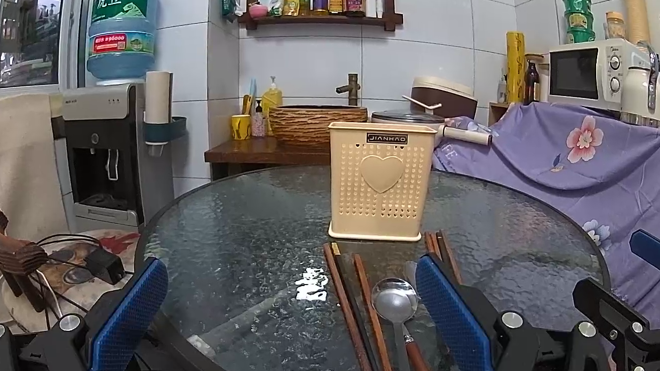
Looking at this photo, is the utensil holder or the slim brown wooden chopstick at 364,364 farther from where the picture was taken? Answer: The utensil holder.
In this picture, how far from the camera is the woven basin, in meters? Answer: About 1.073 m.
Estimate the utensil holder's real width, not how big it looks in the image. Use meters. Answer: About 0.132 m.
